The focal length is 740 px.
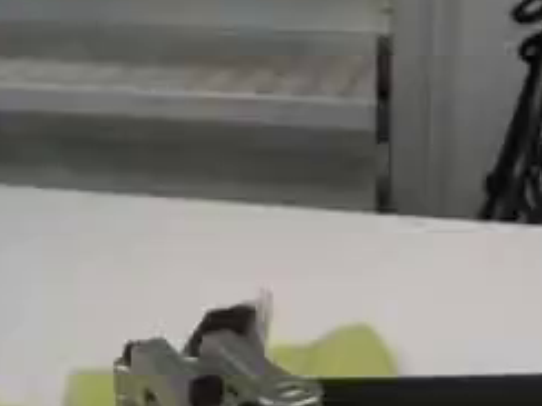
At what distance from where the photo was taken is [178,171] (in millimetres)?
1473

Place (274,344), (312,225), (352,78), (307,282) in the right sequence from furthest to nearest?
(352,78), (312,225), (307,282), (274,344)

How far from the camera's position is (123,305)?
1.435 feet

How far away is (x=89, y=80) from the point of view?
1.10m

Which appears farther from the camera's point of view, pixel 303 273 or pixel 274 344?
pixel 303 273

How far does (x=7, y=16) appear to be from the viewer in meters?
1.49

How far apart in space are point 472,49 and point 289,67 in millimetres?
429

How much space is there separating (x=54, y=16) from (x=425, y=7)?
699mm

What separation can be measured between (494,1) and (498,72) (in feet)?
0.44

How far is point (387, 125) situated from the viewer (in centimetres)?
84.3

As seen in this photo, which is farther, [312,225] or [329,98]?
[329,98]

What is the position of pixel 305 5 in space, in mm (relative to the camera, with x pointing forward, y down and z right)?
(1293, -348, 62)

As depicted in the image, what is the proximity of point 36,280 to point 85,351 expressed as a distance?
0.09 meters

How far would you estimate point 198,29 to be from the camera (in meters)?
1.35

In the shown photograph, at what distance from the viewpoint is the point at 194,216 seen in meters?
0.53

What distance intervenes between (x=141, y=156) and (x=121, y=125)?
69 mm

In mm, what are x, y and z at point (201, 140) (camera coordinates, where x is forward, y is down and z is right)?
(1428, -118, -126)

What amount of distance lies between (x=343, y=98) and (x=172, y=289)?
1.787 feet

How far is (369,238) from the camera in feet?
1.60

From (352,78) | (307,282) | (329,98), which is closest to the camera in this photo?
(307,282)

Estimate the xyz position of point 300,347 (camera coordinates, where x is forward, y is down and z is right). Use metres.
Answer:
(0.380, 0.072, 0.016)

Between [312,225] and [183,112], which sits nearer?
[312,225]

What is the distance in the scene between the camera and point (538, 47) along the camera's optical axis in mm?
945
